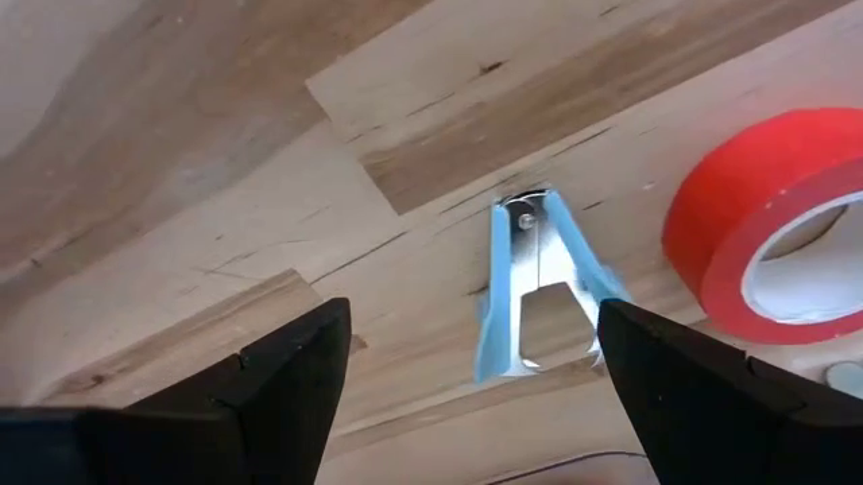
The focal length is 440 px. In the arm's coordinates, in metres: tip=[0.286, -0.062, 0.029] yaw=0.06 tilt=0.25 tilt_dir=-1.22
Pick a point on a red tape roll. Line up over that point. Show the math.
Red tape roll: at (780, 175)
Where the gripper would land: (459, 247)
Error right in the image ≈ 0.069 m
Error up in the image ≈ 0.036 m
Image right, in the arm's axes = (cos(yaw), sin(yaw)) = (cos(0.06), sin(0.06)) = (0.998, 0.060)
Image up, in the arm's axes = (-sin(yaw), cos(yaw)) = (-0.060, 0.998)
Move = error right × image right + error up × image up = 0.069 × (0.998, 0.060) + 0.036 × (-0.060, 0.998) = (0.067, 0.040) m
Target = tip + move = (0.286, -0.062) + (0.067, 0.040) = (0.353, -0.022) m
Distance to move = √(0.067² + 0.040²) = 0.078 m
Lined up before moving (within 0.02 m)? 0.078 ≥ 0.02, so no
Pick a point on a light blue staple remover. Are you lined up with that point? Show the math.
Light blue staple remover: at (544, 256)
Where the gripper would land: (459, 247)
Error right in the image ≈ 0.025 m
Error up in the image ≈ 0.000 m
Image right, in the arm's axes = (cos(yaw), sin(yaw)) = (cos(0.06), sin(0.06)) = (0.998, 0.060)
Image up, in the arm's axes = (-sin(yaw), cos(yaw)) = (-0.060, 0.998)
Move = error right × image right + error up × image up = 0.025 × (0.998, 0.060) + 0.000 × (-0.060, 0.998) = (0.025, 0.002) m
Target = tip + move = (0.286, -0.062) + (0.025, 0.002) = (0.311, -0.060) m
Distance to move = √(0.025² + 0.002²) = 0.025 m
Lined up (within 0.02 m)? 0.025 ≥ 0.02, so no
